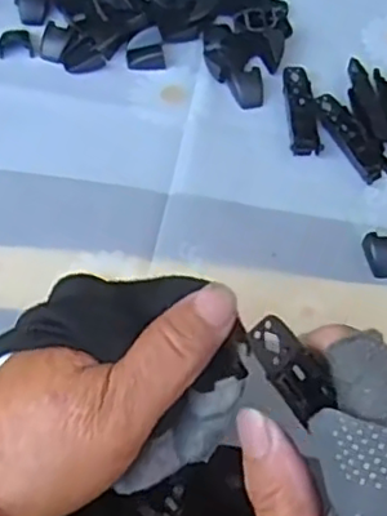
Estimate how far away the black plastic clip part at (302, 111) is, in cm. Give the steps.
Opposite edges: (296, 66), (307, 155)
True span: about 5.1 cm
Span in the image = sqrt((307 - 296)^2 + (155 - 66)^2) = 90 px
Focal length: about 770 px
Depth = focal length * true span / span in the image = 770 * 5.1 / 90 = 43.6 cm
